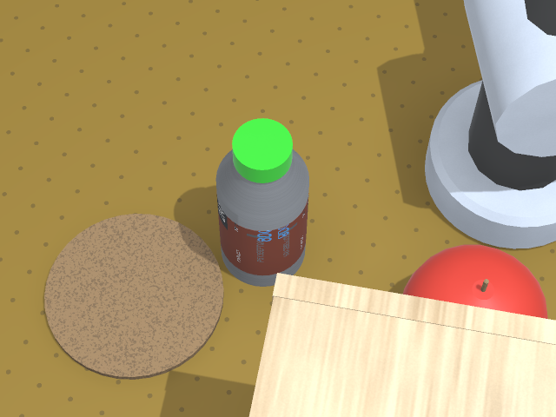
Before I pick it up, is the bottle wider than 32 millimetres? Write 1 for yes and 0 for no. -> 1
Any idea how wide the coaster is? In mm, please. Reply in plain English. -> I'd say 100 millimetres.
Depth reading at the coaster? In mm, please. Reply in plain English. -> Roughly 692 millimetres from the viewpoint.
